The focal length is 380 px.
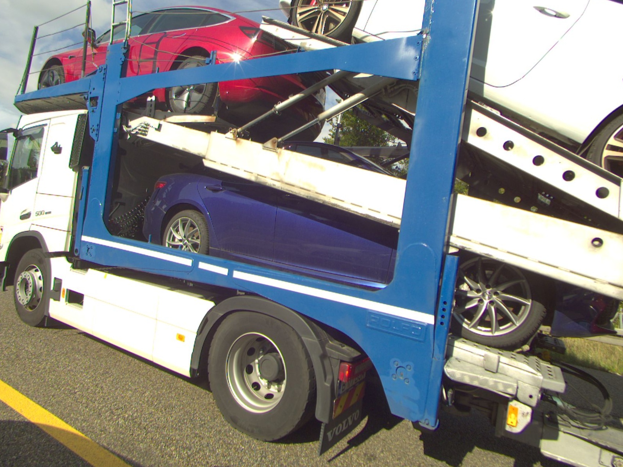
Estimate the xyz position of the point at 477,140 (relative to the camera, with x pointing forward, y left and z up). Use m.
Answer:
(2.27, -0.95, 0.52)

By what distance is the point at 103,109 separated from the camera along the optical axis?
13.6 feet

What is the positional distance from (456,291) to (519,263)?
15.0 inches

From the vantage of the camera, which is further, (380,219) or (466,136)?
(380,219)

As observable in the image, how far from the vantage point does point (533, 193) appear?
4133 mm

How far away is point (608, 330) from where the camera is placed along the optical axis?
223 cm

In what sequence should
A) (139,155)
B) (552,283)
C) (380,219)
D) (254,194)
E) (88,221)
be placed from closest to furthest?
(552,283), (380,219), (254,194), (88,221), (139,155)

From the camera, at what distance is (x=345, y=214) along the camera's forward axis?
3.03m

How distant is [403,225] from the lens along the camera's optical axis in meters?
2.56

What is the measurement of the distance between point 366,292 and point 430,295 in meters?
0.61

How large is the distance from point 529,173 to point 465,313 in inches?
72.3

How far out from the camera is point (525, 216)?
7.44 ft

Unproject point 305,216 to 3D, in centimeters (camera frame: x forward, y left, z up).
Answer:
(315, 5, 13)

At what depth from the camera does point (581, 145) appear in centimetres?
249

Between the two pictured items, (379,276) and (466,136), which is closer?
(466,136)

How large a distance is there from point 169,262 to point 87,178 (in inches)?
66.5

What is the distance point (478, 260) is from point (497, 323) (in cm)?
55

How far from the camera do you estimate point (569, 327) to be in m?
2.40

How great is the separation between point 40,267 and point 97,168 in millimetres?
1634

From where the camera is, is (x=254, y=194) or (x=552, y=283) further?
(x=254, y=194)

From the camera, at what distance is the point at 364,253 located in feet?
9.56

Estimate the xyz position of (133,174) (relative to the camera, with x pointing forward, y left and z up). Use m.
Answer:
(4.90, 2.30, 0.74)

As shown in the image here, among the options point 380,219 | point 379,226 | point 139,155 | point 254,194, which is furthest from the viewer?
point 139,155
